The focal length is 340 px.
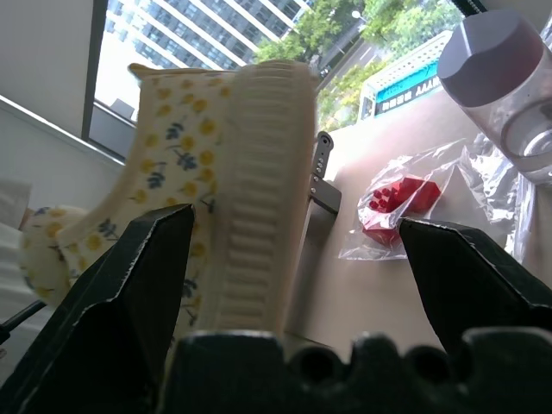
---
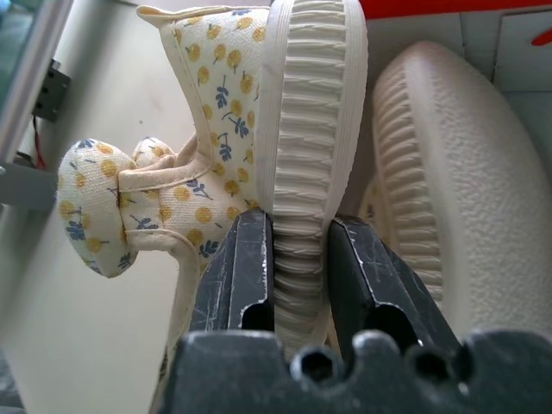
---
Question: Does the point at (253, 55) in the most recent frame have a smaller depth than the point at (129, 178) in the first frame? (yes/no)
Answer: yes

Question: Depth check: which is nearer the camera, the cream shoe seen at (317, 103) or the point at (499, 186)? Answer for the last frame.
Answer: the cream shoe seen at (317, 103)

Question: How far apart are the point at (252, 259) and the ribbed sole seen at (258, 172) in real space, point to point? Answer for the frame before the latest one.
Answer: 1.1 in

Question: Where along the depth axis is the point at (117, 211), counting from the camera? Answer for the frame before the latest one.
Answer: 4.9 in

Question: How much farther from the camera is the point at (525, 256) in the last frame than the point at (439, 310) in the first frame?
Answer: 0.8 in

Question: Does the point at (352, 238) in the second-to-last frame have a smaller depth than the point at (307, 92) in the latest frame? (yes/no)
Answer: no

